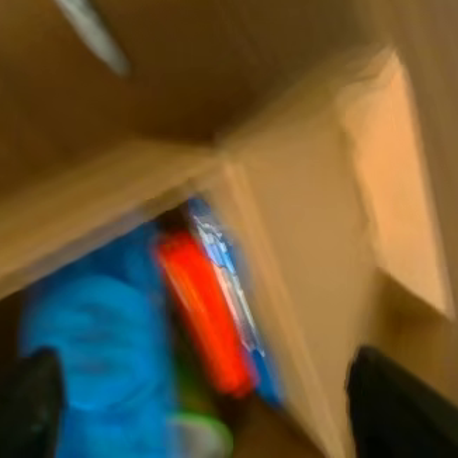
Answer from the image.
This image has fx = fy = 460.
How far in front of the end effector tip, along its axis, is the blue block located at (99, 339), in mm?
About 77 mm
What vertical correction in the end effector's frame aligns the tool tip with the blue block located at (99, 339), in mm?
63 mm down
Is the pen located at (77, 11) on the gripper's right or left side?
Left
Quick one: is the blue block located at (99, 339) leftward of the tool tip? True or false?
True
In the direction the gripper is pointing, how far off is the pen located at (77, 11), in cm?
About 18.2 cm
